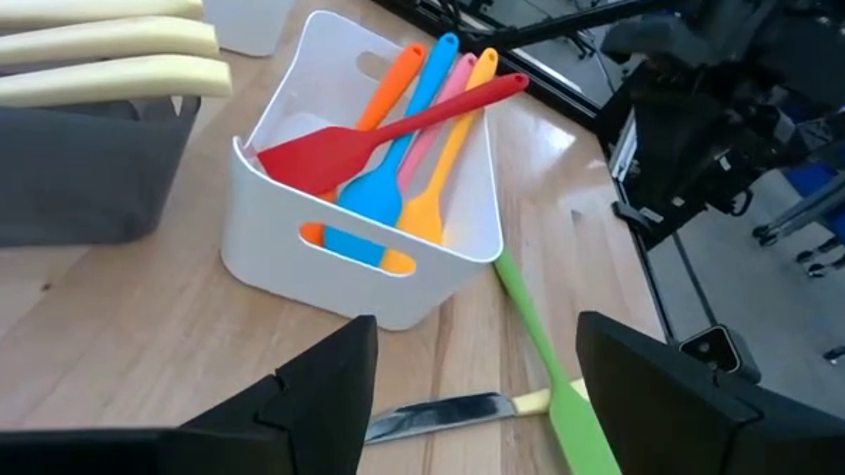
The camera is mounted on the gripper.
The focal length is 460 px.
In the picture, if the pale yellow handle at pixel (532, 404) slid a little to the left, would the sideways gap between the pale yellow handle at pixel (532, 404) and the red spatula at pixel (317, 160) widen? Answer: No.
An arm moving in from the image's left side grabs the first object it reaches horizontally. Which is it, the pale yellow handle at pixel (532, 404) or the red spatula at pixel (317, 160)? Answer: The red spatula.
Cropping slivers off the image's upper edge, which object is lost sooner, the red spatula at pixel (317, 160) or the knife at pixel (419, 419)? Answer: The red spatula.
